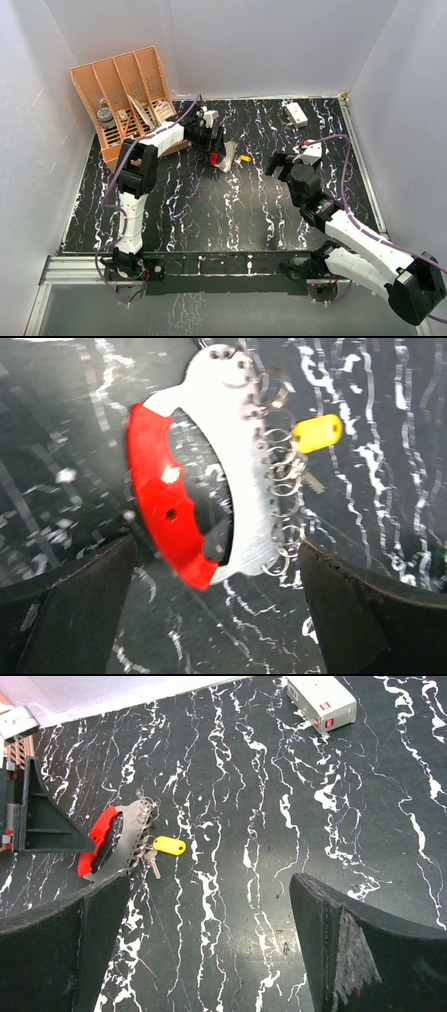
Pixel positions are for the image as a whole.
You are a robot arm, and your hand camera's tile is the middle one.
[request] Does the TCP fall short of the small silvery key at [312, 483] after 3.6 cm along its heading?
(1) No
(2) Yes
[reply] (2)
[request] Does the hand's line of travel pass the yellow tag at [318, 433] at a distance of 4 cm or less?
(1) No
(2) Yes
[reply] (1)
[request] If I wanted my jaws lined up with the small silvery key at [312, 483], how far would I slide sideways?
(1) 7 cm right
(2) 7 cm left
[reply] (1)
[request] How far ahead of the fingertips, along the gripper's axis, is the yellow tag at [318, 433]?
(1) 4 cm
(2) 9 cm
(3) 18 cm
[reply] (2)
